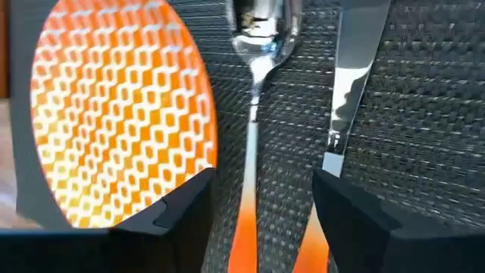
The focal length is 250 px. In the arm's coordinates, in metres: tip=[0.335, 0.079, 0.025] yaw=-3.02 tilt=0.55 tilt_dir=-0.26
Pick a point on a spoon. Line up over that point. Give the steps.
Spoon: pixel (256, 45)
Where the gripper would land: (290, 164)
Gap right in the image ≈ -0.016 m
Gap up in the image ≈ 0.061 m
Image right, in the arm's axes = (cos(yaw), sin(yaw)) = (cos(-3.02), sin(-3.02)) = (-0.993, -0.121)
Image up, in the arm's axes = (-sin(yaw), cos(yaw)) = (0.121, -0.993)
Move = gap right · image right + gap up · image up = -0.016 · (-0.993, -0.121) + 0.061 · (0.121, -0.993) = (0.023, -0.059) m
Target = tip + move = (0.335, 0.079) + (0.023, -0.059) = (0.358, 0.020) m
Length of the move = √(0.023² + (-0.059)²) = 0.063 m
Lined up to begin with (within 0.02 m)? 0.063 ≥ 0.02, so no
